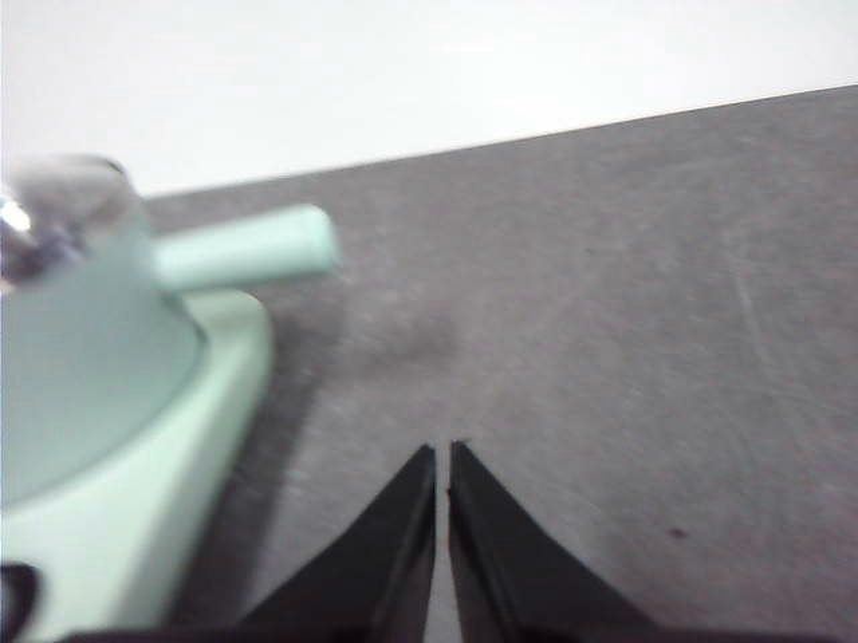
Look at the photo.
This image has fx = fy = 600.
Q: Say whether the arm needs to shift left or right to align with the small steamer near 79,348.
A: left
Q: Camera distance of the small steamer near 79,348 (inches)?
A: 9.5
